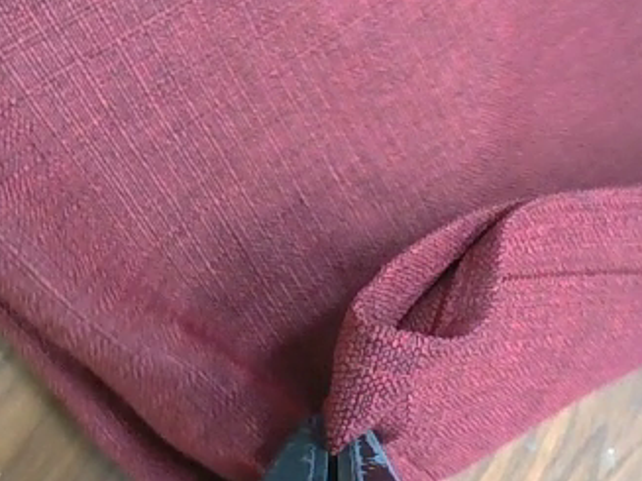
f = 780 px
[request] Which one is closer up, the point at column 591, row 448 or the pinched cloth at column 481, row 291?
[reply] The pinched cloth at column 481, row 291.
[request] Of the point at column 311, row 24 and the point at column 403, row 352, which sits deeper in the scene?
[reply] The point at column 311, row 24.
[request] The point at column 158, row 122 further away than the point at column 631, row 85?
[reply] Nope.
